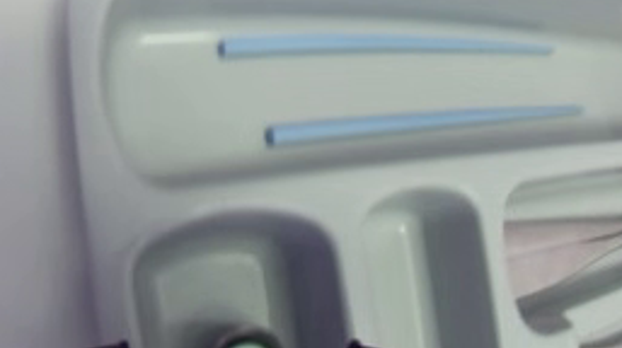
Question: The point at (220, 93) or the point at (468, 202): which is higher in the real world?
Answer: point at (468, 202)

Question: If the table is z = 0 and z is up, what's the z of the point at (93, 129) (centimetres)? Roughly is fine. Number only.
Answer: 3

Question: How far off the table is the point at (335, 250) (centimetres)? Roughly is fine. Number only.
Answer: 4

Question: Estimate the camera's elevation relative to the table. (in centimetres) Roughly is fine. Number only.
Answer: 18

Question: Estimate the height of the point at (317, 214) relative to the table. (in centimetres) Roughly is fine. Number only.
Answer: 4

